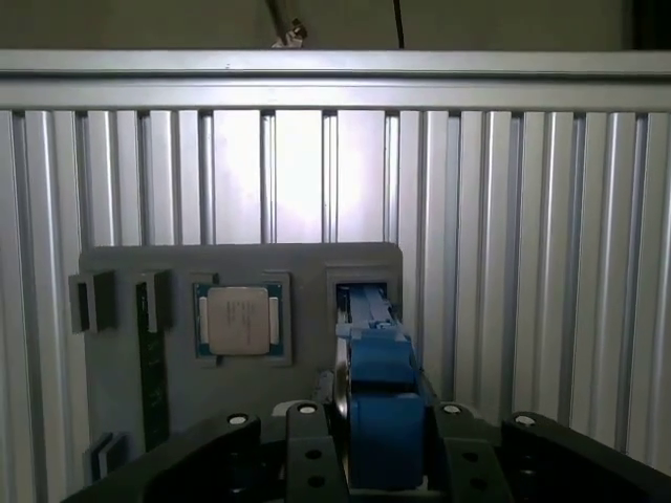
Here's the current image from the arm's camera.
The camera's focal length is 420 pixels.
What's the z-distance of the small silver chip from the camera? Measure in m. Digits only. 0.248
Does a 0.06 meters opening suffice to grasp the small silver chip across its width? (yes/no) Yes
